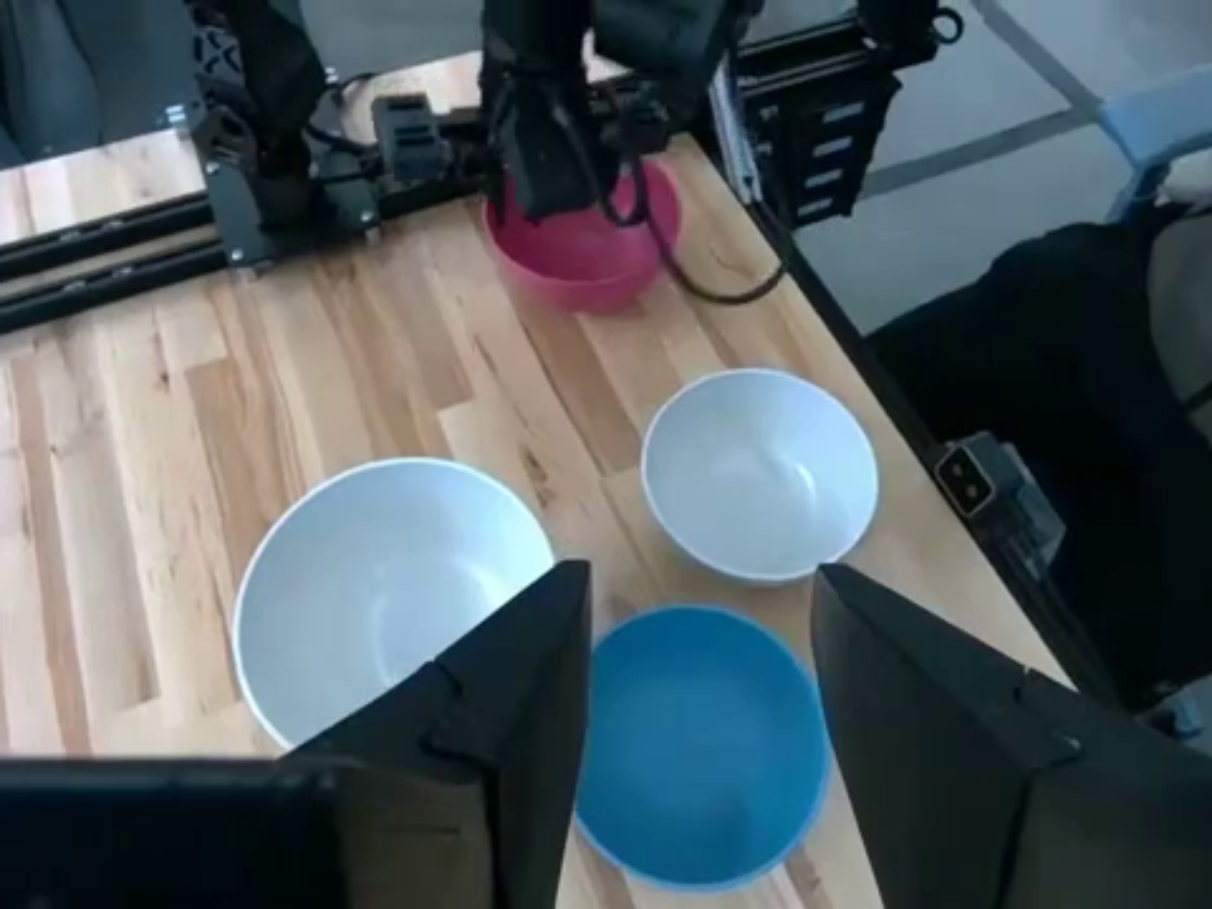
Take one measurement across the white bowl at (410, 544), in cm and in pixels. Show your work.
Real size ≈ 14.4 cm
Edge pixels: (237, 674), (497, 482)
Size in pixels = sqrt((497 - 237)^2 + (674 - 482)^2) = 323 px
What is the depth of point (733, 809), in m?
0.478
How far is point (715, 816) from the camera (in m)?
0.475
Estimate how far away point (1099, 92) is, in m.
2.266
